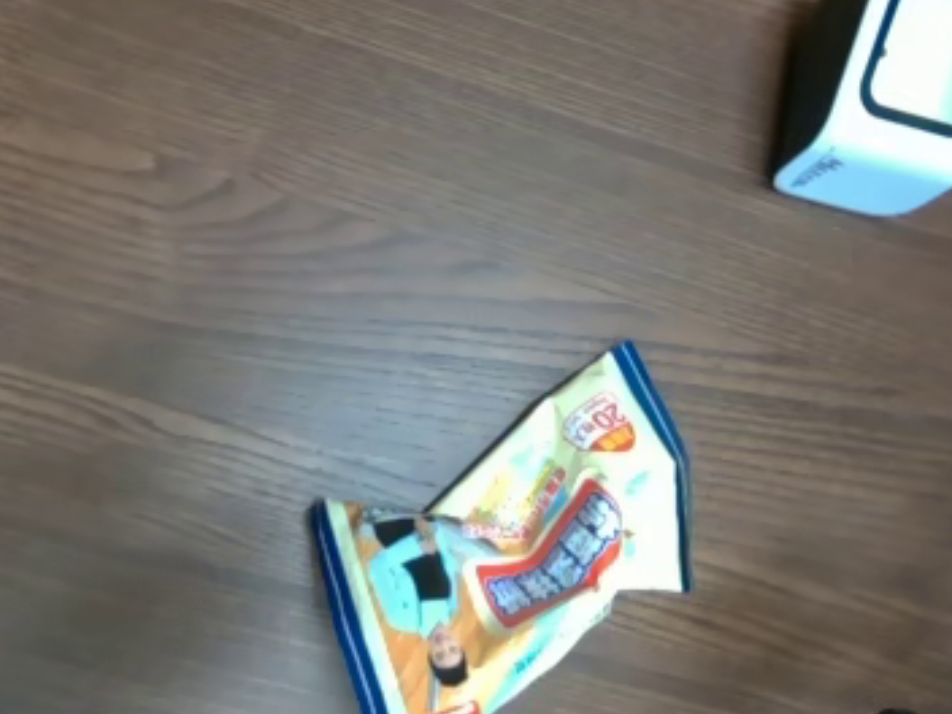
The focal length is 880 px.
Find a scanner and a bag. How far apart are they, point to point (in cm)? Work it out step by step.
Scanner: at (904, 82), depth ~ 43.9 cm
Bag: at (512, 544), depth ~ 43.9 cm
Gap in the image plane ~ 30.6 cm
Depth gap = 43.9 - 43.9 = 0.0 cm
Straight-line distance = sqrt(gap in the image plane**2 + depth gap**2) = sqrt(30.6**2 + 0.0**2) = 30.6 cm
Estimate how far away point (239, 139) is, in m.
0.45
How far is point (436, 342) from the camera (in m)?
0.47
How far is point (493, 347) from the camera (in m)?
0.47
